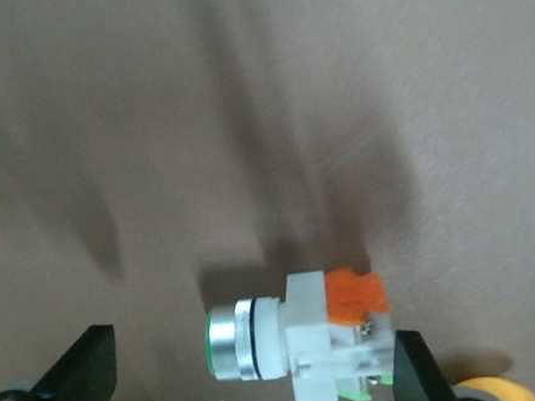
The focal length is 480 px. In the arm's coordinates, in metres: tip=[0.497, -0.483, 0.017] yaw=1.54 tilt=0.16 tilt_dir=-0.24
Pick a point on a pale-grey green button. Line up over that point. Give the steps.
Pale-grey green button: at (299, 336)
Spot straight below the gripper: (255, 359)
Error right in the image ~ 0.016 m
Error up in the image ~ 0.015 m
Image right, in the arm's axes = (cos(yaw), sin(yaw)) = (cos(1.54), sin(1.54)) = (0.031, 1.000)
Image up, in the arm's axes = (-sin(yaw), cos(yaw)) = (-1.000, 0.031)
Move = error right * image right + error up * image up = 0.016 * (0.031, 1.000) + 0.015 * (-1.000, 0.031) = (-0.015, 0.016) m
Target = tip + move = (0.497, -0.483) + (-0.015, 0.016) = (0.482, -0.467) m
Distance to move = sqrt((-0.015)**2 + 0.016**2) = 0.022 m
Lined up already (within 0.02 m)? 0.022 >= 0.02, so no
